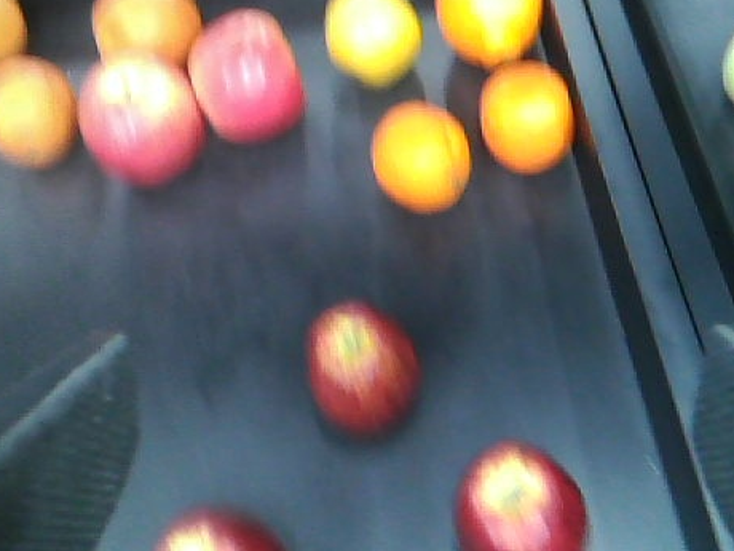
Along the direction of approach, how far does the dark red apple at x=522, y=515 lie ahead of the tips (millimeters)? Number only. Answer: 210
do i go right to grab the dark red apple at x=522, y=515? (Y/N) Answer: Y
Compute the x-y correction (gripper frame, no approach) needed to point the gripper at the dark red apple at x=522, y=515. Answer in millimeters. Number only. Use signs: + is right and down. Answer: [54, 231]
